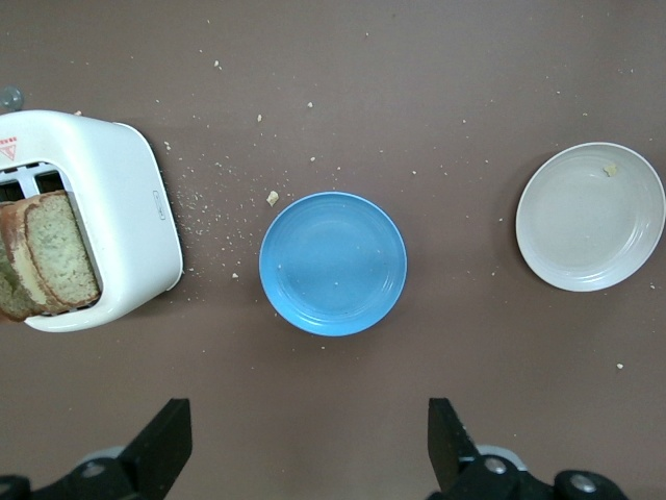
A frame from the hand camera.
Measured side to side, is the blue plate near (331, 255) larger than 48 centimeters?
no
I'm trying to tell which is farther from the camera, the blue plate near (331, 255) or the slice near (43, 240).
blue plate
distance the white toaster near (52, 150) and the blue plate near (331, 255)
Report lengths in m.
0.332
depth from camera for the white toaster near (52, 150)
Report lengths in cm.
38.0
